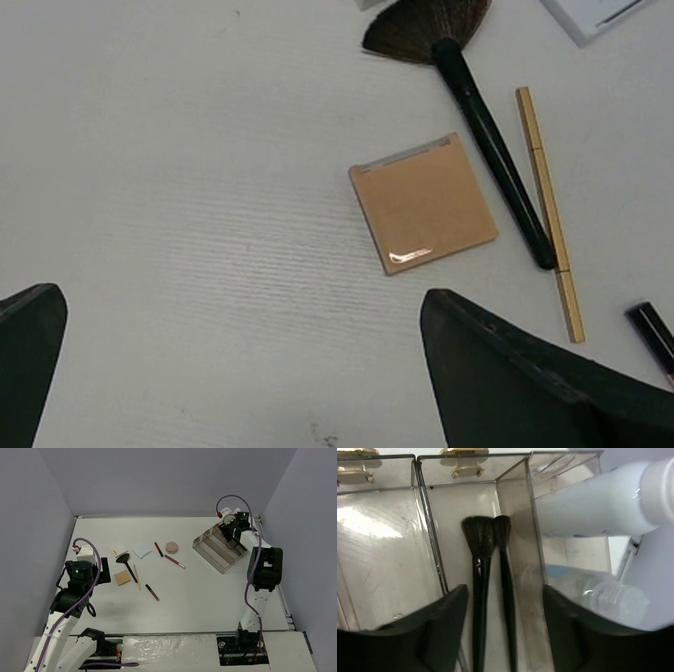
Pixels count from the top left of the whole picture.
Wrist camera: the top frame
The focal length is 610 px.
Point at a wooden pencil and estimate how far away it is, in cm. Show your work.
Location: (548, 211)
Endpoints: (523, 88), (578, 342)
Apparent span = sqrt((578 - 523)^2 + (342 - 88)^2) = 260 px
Physical span ≈ 15.0 cm
Depth = focal length * physical span / apparent span = 610 * 15.0 / 260 = 35.2 cm
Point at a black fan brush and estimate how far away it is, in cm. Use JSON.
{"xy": [458, 80], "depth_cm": 35.9}
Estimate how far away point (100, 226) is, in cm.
37.0
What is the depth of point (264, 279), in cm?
35.5
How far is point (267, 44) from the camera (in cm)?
38.4
